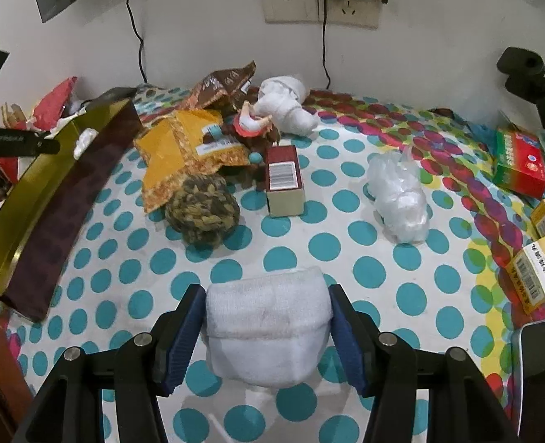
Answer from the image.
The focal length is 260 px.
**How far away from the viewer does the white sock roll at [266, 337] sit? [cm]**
About 9.8 cm.

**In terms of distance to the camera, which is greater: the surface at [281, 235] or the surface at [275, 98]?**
The surface at [275, 98].

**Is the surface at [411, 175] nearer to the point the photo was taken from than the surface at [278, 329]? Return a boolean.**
False

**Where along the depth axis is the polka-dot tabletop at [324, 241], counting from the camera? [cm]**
About 19.2 cm.

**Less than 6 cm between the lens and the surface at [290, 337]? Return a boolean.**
False

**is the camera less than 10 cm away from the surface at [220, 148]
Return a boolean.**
False

